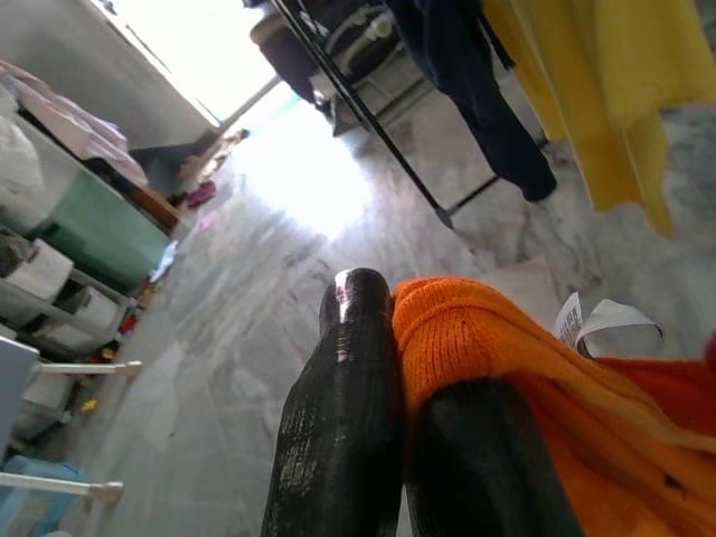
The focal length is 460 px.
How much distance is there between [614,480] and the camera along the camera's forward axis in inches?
3.91

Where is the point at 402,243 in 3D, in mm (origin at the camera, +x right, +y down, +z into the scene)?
(115, -65, 1284)

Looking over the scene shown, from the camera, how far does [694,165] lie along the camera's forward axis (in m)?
0.926

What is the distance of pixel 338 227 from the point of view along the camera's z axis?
1.517 m

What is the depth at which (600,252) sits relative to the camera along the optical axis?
0.924 m

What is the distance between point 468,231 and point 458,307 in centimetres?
113.3

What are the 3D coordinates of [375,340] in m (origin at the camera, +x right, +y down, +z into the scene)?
(0.002, 0.011, 0.064)

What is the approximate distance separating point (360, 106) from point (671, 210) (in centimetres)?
71.5

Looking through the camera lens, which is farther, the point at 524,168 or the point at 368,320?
the point at 524,168

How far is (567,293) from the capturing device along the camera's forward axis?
911 mm

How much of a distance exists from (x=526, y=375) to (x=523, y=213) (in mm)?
1103

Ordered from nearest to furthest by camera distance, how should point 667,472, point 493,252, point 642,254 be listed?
point 667,472 < point 642,254 < point 493,252

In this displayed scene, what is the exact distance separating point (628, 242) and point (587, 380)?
0.964m

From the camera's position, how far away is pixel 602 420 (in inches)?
3.56

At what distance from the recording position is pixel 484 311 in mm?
68

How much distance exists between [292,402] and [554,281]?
3.194 ft

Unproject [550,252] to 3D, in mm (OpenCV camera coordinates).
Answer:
(416, -30, 987)

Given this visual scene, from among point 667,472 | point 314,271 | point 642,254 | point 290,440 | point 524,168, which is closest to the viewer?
point 290,440

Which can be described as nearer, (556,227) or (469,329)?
(469,329)

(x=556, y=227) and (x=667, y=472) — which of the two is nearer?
(x=667, y=472)

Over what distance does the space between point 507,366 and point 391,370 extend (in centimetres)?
1.6

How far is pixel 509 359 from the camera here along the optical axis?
0.207ft

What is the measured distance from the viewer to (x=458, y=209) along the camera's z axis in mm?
1199
